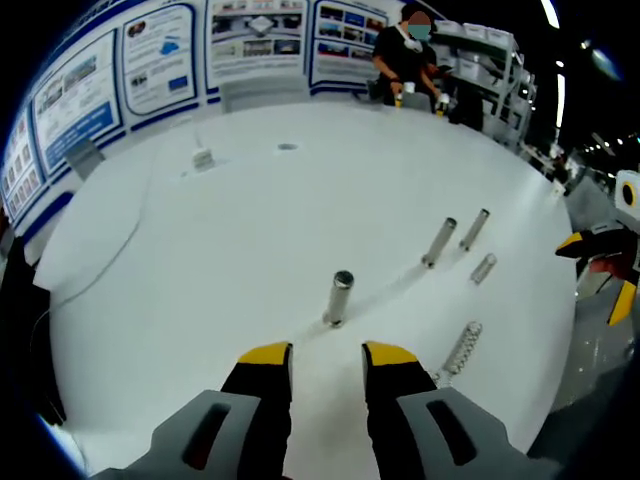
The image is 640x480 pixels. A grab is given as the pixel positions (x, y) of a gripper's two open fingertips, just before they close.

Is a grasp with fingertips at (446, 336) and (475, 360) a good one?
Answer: Yes

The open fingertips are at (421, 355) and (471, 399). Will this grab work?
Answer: No

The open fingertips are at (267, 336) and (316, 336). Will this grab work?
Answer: No

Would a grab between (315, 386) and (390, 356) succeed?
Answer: No

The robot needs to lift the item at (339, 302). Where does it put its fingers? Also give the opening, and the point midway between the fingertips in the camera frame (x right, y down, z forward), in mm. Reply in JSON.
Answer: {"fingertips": [[295, 304], [376, 301]], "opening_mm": 55, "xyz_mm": [9, 39, 137]}

